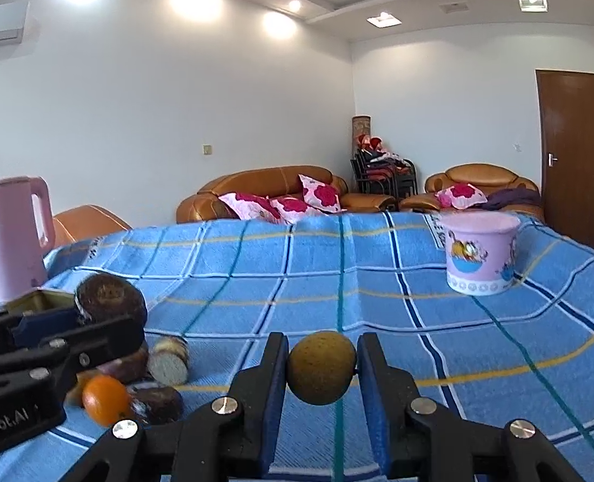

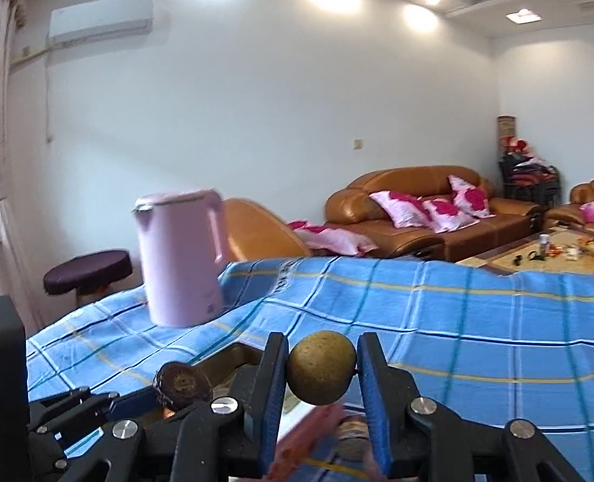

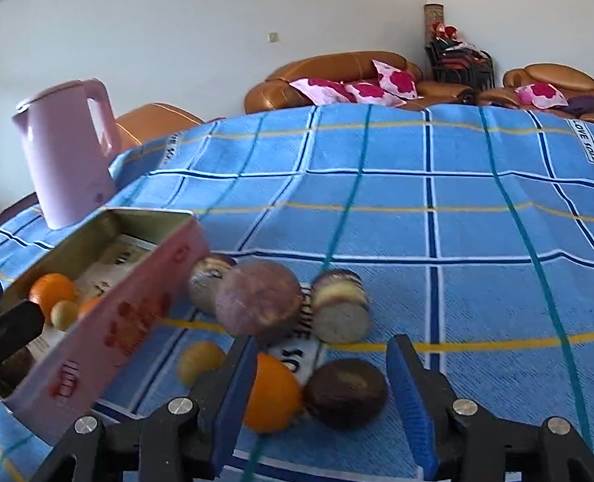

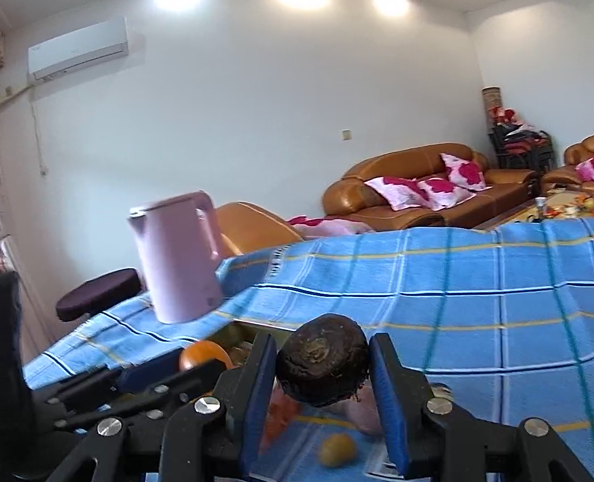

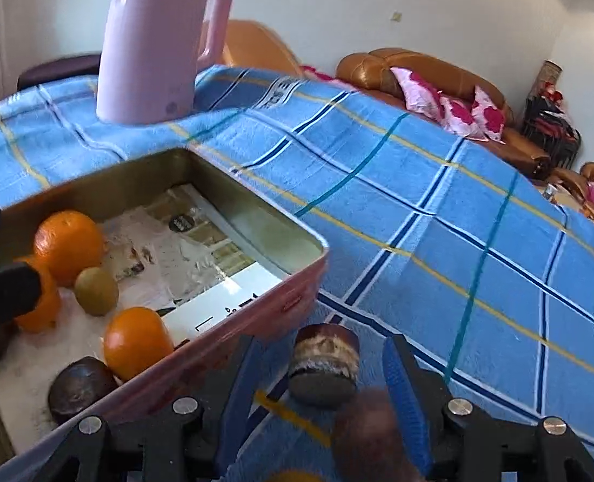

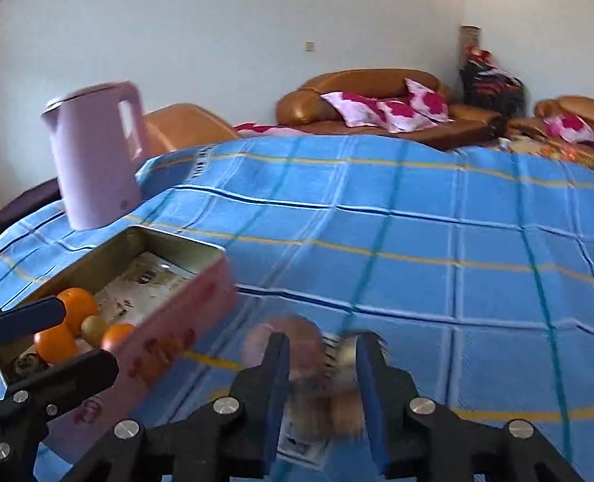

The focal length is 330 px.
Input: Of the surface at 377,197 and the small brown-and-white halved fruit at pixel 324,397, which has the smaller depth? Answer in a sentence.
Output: The surface at 377,197 and the small brown-and-white halved fruit at pixel 324,397 differ in depth, and the closer of them is the small brown-and-white halved fruit at pixel 324,397.
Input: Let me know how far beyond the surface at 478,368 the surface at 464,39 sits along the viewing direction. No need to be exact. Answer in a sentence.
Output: The camera's distance to the surface at 464,39 is greater than its distance to the surface at 478,368 by 10 ft.
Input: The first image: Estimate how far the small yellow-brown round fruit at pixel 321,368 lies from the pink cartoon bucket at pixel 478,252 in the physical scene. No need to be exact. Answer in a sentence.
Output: As the crow flies, the pink cartoon bucket at pixel 478,252 to the small yellow-brown round fruit at pixel 321,368 is 1 ft.
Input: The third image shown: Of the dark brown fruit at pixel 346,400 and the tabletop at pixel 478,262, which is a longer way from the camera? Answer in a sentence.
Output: Comparing the dark brown fruit at pixel 346,400 with the tabletop at pixel 478,262, the object at greater depth is the tabletop.
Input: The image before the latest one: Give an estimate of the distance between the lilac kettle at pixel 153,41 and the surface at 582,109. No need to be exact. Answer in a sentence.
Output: The estimated distance from the surface at 582,109 to the lilac kettle at pixel 153,41 is 15 ft.
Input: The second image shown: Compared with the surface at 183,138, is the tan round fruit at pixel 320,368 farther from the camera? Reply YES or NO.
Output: NO
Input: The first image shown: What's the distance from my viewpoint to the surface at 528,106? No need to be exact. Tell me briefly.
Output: The camera depth at the surface at 528,106 is 10 ft.
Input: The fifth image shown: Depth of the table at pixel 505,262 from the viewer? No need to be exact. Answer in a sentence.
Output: Along the camera's viewing axis, the table at pixel 505,262 is 1 ft out.
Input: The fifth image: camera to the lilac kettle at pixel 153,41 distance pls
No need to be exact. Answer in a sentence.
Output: The camera's distance to the lilac kettle at pixel 153,41 comes out to 1 ft.
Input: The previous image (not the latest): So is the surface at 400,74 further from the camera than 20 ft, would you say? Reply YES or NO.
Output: NO
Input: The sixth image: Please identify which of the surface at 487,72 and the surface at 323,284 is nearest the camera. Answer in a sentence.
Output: Of the surface at 487,72 and the surface at 323,284, the shallower in depth is the surface at 323,284.
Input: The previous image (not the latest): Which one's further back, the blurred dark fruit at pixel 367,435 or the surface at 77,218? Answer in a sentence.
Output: Comparing the blurred dark fruit at pixel 367,435 with the surface at 77,218, the object at greater depth is the surface at 77,218.
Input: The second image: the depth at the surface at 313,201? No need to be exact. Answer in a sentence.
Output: The distance from the camera to the surface at 313,201 is 9 ft.
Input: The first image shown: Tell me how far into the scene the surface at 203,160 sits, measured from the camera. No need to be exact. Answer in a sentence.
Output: From where the picture was taken, the surface at 203,160 is about 9 ft away.
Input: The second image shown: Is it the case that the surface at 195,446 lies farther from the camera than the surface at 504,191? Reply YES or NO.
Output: NO
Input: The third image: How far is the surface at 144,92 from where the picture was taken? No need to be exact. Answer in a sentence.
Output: Seen from the camera, the surface at 144,92 lies at a depth of 7 ft.
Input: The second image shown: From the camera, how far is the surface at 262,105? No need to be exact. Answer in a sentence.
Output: The camera is separated from the surface at 262,105 by 8 ft.
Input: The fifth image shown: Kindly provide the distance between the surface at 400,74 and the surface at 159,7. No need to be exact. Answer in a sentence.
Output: The Euclidean distance from the surface at 400,74 to the surface at 159,7 measures 7 ft.
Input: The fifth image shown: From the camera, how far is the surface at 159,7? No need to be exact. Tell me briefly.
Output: The camera depth at the surface at 159,7 is 1 ft.
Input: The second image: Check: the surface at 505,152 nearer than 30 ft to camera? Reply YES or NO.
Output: YES
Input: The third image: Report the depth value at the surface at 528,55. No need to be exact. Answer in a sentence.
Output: Seen from the camera, the surface at 528,55 lies at a depth of 9 ft.
